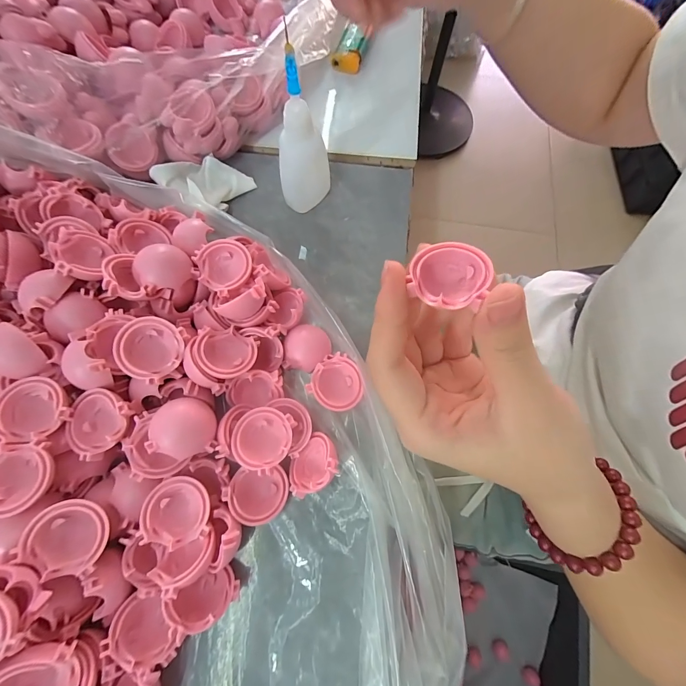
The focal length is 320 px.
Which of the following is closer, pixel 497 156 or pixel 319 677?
pixel 319 677

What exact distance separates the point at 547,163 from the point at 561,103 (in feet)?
3.336

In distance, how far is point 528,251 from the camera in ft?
4.196

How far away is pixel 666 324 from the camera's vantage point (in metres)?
0.194

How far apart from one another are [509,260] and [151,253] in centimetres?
140.5

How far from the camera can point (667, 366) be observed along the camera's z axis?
0.191m

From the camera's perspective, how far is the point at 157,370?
159mm

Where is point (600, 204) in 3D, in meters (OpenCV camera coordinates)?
(0.912, -0.492, 1.146)

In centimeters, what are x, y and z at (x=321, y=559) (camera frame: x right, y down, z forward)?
(-1.1, 10.9, 16.3)

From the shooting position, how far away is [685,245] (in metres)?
0.190

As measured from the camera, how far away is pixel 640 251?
21.8 cm

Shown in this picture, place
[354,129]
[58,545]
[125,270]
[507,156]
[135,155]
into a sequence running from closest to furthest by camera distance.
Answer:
[58,545] → [125,270] → [135,155] → [354,129] → [507,156]

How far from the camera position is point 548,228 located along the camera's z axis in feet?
4.004

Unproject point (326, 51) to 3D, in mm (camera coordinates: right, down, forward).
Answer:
(-13, -233, 258)

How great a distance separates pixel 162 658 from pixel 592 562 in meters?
0.207

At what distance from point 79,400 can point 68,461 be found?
0.030 m

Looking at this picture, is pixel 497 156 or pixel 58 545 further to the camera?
pixel 497 156

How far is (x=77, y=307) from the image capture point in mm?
165

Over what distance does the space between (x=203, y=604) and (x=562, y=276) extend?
0.443m

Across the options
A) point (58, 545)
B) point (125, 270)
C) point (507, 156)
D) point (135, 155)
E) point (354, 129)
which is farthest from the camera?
point (507, 156)

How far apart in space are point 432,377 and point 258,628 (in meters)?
0.148

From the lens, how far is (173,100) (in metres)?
0.204

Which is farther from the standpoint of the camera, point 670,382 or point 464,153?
point 464,153
